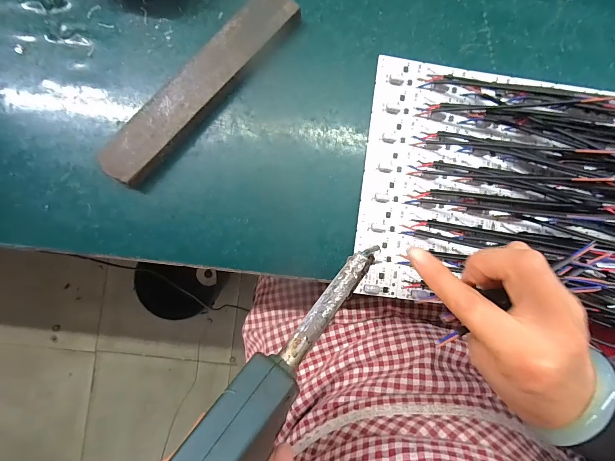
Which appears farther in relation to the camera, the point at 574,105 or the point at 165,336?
the point at 165,336

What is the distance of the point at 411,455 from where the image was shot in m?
0.208

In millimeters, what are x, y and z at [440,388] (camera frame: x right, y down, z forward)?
(120, 143, 281)

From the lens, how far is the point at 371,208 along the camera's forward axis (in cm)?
26.1

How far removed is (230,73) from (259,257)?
0.151 m

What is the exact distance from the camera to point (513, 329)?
0.555 ft

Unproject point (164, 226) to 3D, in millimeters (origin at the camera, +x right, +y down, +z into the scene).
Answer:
(-117, -4, 263)

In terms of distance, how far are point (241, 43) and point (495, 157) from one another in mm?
235

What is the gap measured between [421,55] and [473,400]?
0.309 meters

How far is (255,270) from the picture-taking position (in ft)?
0.878

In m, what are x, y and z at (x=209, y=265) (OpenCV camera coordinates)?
(-0.081, 0.029, 0.268)

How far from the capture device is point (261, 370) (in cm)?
15.8

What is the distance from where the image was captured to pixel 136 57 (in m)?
0.268

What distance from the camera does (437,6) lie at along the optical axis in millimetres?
273

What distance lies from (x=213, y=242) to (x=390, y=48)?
225mm

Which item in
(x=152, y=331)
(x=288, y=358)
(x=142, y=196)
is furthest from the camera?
(x=152, y=331)

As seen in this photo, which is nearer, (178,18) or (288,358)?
(288,358)

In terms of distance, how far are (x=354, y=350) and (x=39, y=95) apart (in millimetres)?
360

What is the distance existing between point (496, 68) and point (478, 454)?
30.4cm

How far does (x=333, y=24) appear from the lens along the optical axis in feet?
0.886

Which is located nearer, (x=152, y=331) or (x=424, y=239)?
(x=424, y=239)

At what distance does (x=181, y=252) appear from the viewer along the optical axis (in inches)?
10.46

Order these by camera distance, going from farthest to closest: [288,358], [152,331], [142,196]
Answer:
[152,331] → [142,196] → [288,358]
